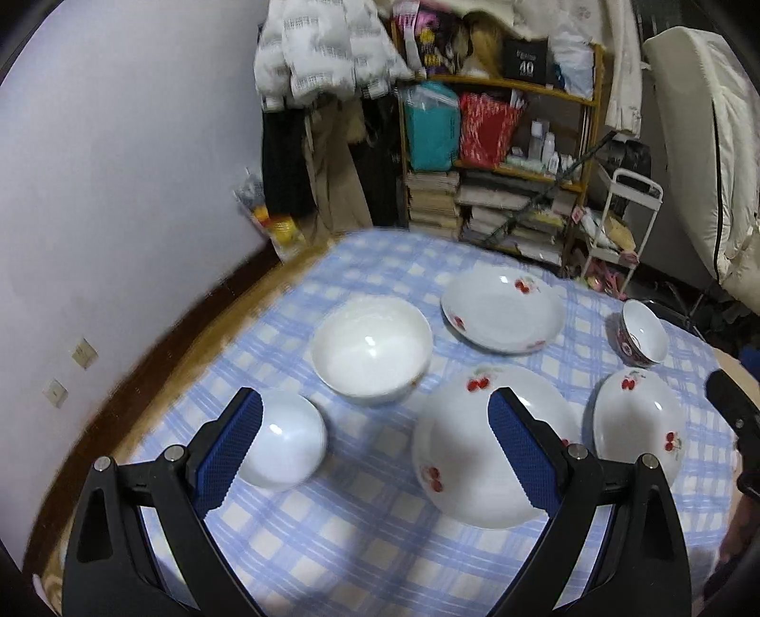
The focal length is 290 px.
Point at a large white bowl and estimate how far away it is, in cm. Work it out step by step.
Position in the image: (370, 348)
Opposite edges: (332, 388), (413, 305)
Apparent span = sqrt((413 - 332)**2 + (388 - 305)**2) = 116 px
Actual span ~ 13.8 cm
Distance = focal length * actual span / apparent span = 290 * 13.8 / 116 = 34.5 cm
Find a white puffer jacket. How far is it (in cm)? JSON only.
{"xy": [289, 67], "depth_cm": 56.9}
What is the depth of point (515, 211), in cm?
96.2
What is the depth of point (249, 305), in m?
0.58
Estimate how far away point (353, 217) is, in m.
1.15
